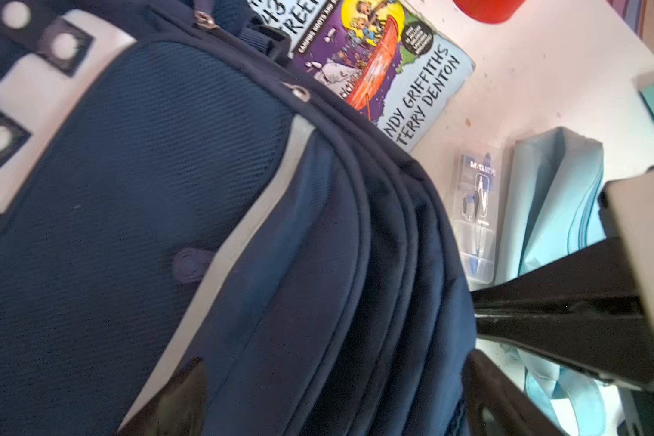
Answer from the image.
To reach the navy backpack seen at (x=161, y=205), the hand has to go left.
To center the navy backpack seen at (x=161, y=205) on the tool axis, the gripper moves 71 millimetres to the left and 34 millimetres up.
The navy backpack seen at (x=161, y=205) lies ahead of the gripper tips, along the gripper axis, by 51 millimetres.
